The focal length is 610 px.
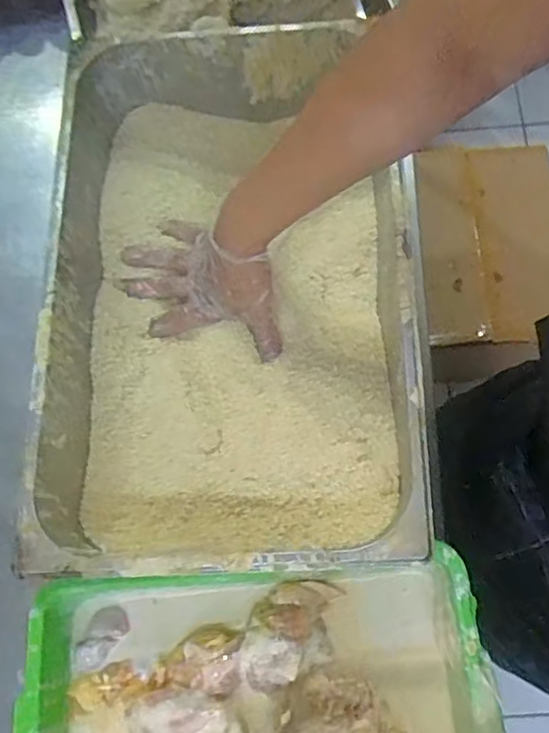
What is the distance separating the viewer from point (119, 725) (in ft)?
1.588

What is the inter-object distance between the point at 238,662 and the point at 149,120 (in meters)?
0.563

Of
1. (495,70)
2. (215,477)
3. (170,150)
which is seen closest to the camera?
(495,70)

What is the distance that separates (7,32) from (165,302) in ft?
1.604

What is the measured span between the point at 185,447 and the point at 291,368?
127 mm

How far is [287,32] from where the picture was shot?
63.0 cm

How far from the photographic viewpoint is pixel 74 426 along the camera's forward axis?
1.840 feet

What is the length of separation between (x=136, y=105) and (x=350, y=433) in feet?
1.416

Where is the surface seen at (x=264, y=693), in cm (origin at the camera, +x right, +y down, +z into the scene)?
(-0.8, 26.7, 48.5)

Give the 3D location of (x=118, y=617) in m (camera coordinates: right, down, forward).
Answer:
(-0.132, 0.214, 0.520)

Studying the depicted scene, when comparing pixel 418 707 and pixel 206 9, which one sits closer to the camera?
pixel 418 707

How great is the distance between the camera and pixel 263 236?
0.549 metres

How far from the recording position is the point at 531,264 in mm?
1472

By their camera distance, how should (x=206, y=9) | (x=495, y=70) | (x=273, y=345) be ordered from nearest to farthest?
1. (x=495, y=70)
2. (x=273, y=345)
3. (x=206, y=9)

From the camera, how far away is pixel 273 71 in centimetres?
66.1

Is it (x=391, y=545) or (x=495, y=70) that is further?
(x=391, y=545)

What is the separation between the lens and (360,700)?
0.477 m

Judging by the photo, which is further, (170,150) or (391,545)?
(170,150)

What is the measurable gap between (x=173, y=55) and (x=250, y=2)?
181mm

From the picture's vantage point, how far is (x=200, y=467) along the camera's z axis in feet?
1.843

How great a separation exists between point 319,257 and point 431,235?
28.73 inches

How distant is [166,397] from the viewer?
60.3cm

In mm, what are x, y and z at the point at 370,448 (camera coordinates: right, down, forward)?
(86, 74, 537)
